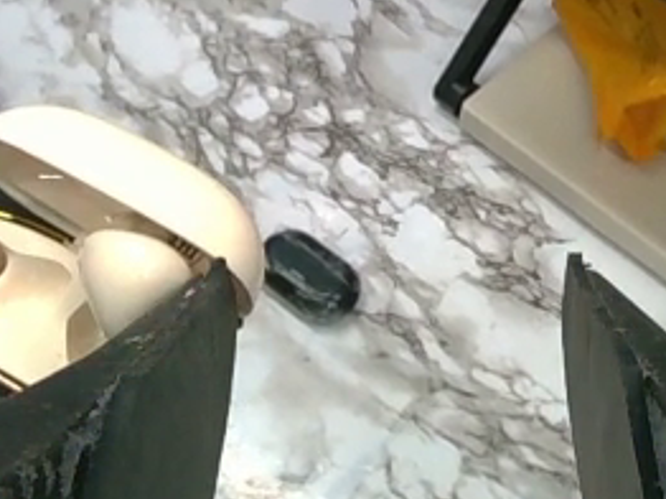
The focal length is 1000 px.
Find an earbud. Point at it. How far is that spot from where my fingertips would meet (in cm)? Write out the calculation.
Where the fingertips would meet: pixel (395, 293), depth ≈ 14.9 cm
Earbud: pixel (133, 271), depth ≈ 14.1 cm
Forward = object depth - fingertip depth = 14.1 - 14.9 = -0.8 cm
Right of the fingertips ≈ -3.7 cm
Down from the fingertips ≈ -0.4 cm
Distance = √(forward² + right² + down²) = √((-0.8)² + (-3.7)² + (-0.4)²) = 3.8 cm
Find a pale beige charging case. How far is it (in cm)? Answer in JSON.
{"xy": [13, 296], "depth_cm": 15.7}
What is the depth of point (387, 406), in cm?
55.9
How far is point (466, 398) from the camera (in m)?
0.563
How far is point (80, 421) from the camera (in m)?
0.089
